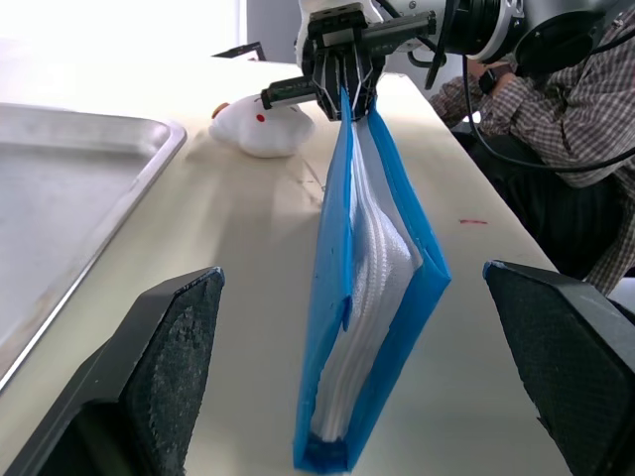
In this photo, of the spot at <190, 182> and the spot at <326, 30>, the more distant one is the spot at <190, 182>.
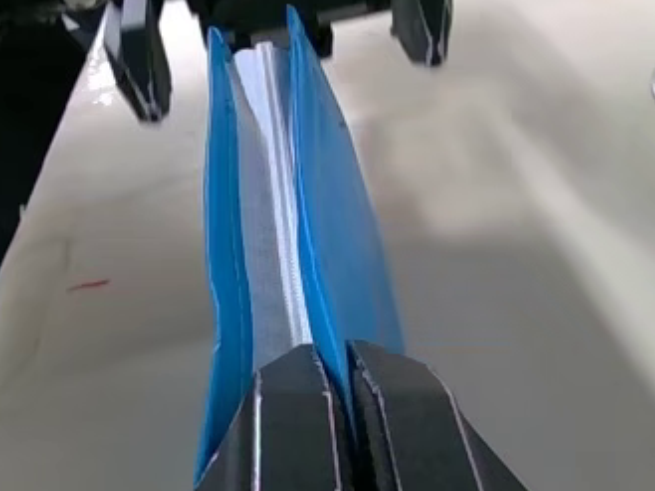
In this photo, of the spot at <654, 307> and the spot at <52, 287>, the more distant one is the spot at <52, 287>.
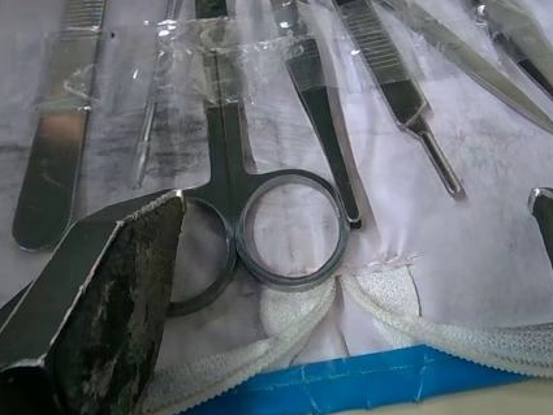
In this photo, of the spot at <59, 39> and the spot at <258, 323>, the more distant one is the spot at <59, 39>.
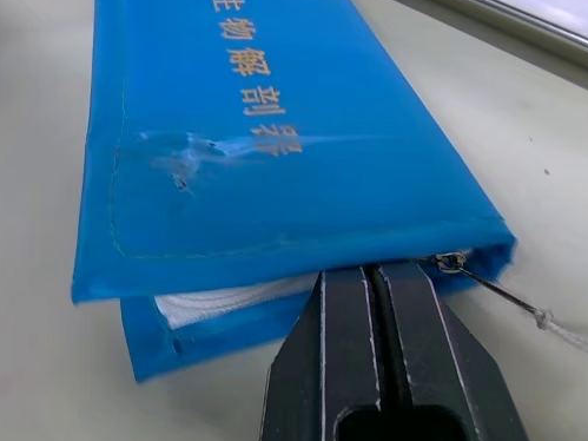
In this photo, of the spot at <462, 99> and the spot at <420, 262>, the more distant one is the spot at <462, 99>.
